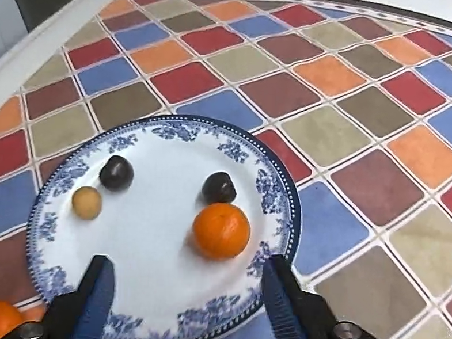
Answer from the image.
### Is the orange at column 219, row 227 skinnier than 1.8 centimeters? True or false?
false

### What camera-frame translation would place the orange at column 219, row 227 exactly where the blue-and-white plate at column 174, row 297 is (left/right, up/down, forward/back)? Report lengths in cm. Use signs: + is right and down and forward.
-3.0, 4.9, 0.0

